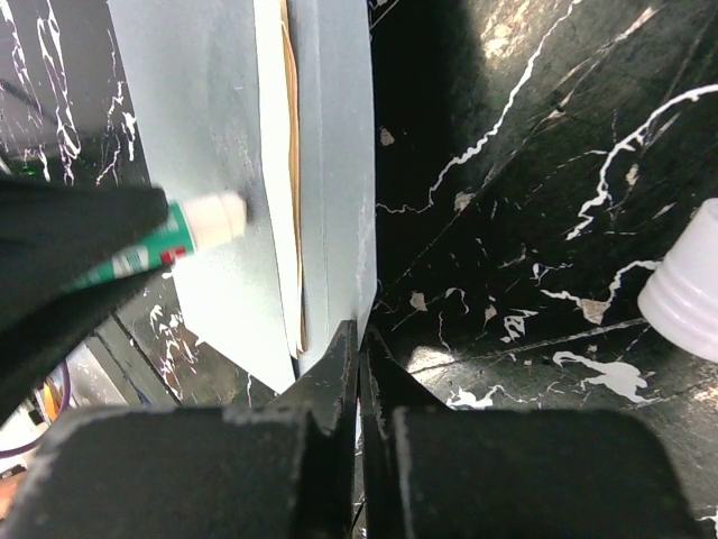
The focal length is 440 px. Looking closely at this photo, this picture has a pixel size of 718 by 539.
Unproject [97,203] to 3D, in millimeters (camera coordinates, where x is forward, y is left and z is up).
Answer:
(136, 83, 22)

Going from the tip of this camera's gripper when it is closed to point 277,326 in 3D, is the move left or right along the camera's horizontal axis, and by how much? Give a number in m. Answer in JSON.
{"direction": "left", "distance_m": 0.034}

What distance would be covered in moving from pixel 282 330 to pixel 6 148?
33.6cm

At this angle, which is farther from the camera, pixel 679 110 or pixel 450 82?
pixel 450 82

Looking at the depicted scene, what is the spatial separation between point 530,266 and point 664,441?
5.1 cm

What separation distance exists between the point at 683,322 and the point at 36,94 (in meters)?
0.340

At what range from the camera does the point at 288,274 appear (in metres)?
0.165

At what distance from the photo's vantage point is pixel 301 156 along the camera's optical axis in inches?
5.43

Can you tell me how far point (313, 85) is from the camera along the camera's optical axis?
12.3cm

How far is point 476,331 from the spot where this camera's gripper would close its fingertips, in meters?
0.042

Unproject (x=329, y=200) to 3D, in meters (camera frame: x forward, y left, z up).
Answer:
(0.137, 0.011, 0.023)

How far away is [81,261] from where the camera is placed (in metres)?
0.126

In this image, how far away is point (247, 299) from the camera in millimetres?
193

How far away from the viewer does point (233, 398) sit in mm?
259

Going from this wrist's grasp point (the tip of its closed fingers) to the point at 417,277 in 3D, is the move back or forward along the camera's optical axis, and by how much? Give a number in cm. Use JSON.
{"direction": "back", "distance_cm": 1.9}

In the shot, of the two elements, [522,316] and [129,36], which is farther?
[129,36]

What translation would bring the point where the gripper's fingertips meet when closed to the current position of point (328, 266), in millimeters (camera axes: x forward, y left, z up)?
(2, 10, 22)

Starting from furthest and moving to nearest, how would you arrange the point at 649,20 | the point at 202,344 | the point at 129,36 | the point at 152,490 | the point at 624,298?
the point at 202,344, the point at 129,36, the point at 624,298, the point at 649,20, the point at 152,490

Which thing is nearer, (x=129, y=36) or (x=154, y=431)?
(x=154, y=431)

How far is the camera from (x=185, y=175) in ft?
0.605

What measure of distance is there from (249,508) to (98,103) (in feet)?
0.811

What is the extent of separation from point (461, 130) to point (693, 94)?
0.145ft

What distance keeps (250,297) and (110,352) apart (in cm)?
27.9

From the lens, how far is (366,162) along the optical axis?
4.79 inches

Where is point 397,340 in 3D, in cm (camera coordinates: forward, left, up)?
(14.7, -1.1, -2.2)

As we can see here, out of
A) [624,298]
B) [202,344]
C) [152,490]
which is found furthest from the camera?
[202,344]

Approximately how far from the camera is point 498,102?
0.095 metres
